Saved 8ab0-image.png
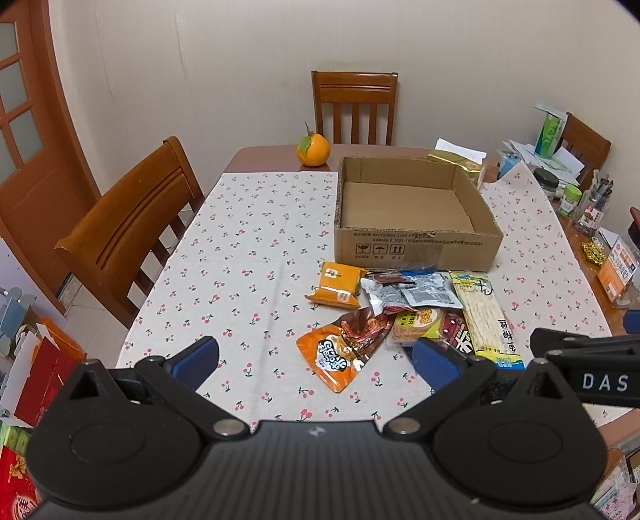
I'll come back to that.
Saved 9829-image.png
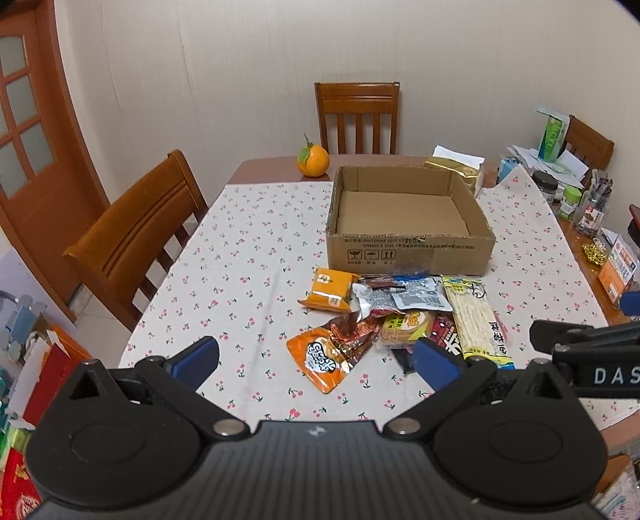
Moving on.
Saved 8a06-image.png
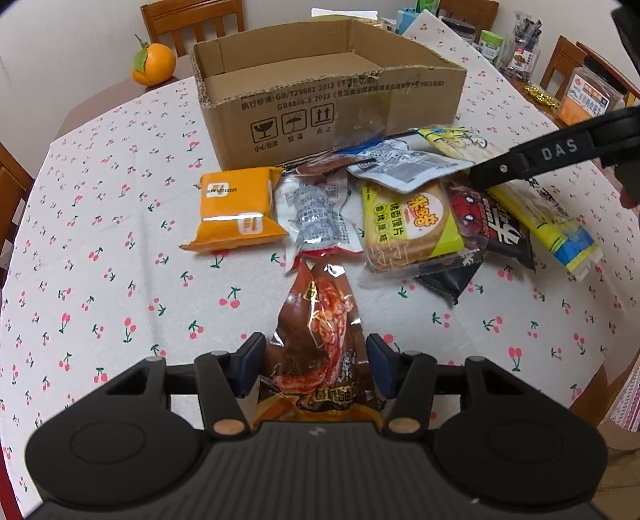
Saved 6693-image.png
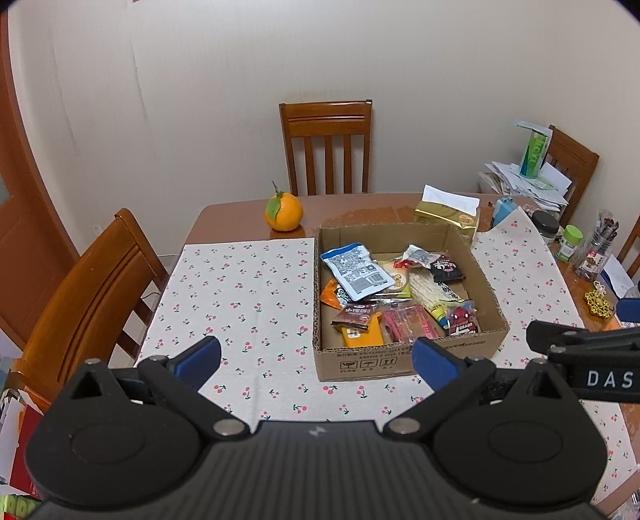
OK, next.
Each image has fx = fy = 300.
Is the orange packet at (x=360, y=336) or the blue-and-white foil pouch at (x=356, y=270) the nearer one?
orange packet
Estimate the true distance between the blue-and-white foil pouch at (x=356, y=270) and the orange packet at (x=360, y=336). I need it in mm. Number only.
118
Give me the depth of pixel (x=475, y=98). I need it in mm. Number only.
1072
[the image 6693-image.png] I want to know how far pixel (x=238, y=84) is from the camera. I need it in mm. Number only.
1062
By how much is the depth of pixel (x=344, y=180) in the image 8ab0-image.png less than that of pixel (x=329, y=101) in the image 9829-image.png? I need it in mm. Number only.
622
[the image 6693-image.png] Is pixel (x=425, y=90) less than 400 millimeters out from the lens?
No.
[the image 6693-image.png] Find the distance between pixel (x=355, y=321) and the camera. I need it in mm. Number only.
384
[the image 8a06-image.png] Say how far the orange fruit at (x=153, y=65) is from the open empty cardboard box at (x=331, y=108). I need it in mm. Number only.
369
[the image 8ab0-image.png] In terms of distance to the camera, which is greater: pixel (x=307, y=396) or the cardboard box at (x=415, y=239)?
cardboard box at (x=415, y=239)
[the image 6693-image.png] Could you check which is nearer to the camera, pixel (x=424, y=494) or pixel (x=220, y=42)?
pixel (x=424, y=494)
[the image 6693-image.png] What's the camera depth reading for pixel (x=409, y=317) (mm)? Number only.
395
